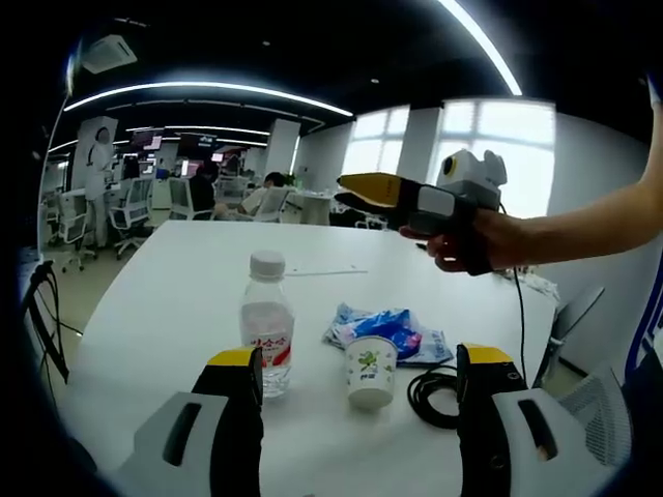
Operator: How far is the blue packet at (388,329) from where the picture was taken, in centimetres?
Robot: 35.1 centimetres
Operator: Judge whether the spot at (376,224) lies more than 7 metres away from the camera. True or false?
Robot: false
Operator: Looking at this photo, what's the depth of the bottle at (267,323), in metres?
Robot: 0.180 metres
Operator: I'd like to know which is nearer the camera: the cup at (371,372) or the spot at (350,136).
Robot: the cup at (371,372)
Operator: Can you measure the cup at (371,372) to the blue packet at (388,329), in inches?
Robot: 5.0 inches
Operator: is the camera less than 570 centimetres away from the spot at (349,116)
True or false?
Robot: true
